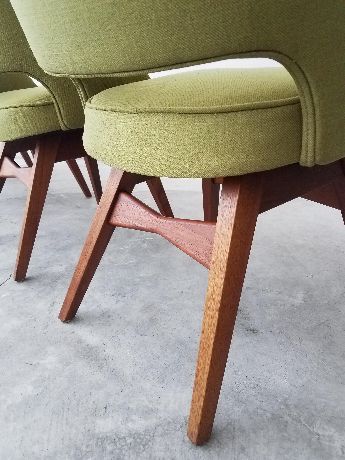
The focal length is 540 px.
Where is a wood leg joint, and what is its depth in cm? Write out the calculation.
Location: (166, 227)
Opposite edges: (114, 206), (212, 247)
Size in the image = sqrt((212 - 114)**2 + (247 - 206)**2) = 106 px
Actual size ~ 20.6 cm
Depth = focal length * actual size / size in the image = 540 * 20.6 / 106 = 104.9 cm
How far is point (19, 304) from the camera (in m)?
1.34
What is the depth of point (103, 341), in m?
1.18
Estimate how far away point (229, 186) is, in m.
0.90
